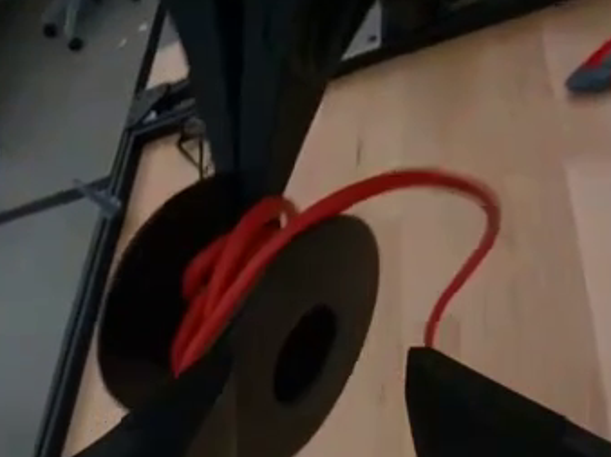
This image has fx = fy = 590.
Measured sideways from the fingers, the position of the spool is 0.5 cm to the left.
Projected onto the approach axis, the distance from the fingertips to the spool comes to 2.4 cm.
